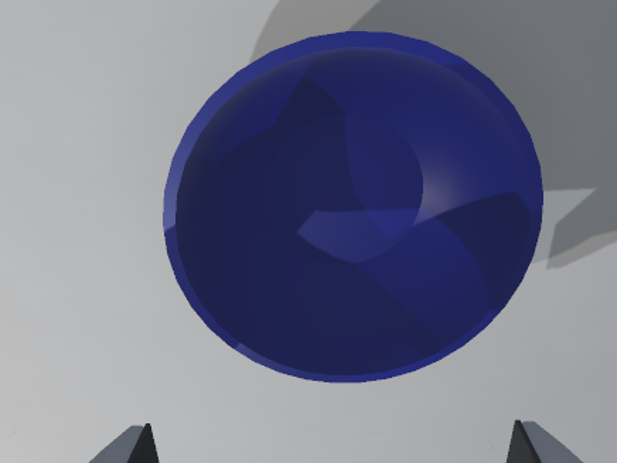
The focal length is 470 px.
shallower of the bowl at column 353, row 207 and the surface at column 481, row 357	The bowl at column 353, row 207.
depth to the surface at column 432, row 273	14.9 centimetres.
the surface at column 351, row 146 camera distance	14.4 centimetres.
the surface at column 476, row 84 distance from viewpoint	10.4 centimetres.
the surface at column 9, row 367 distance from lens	18.3 centimetres.
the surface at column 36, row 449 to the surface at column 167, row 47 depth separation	6.5 centimetres.
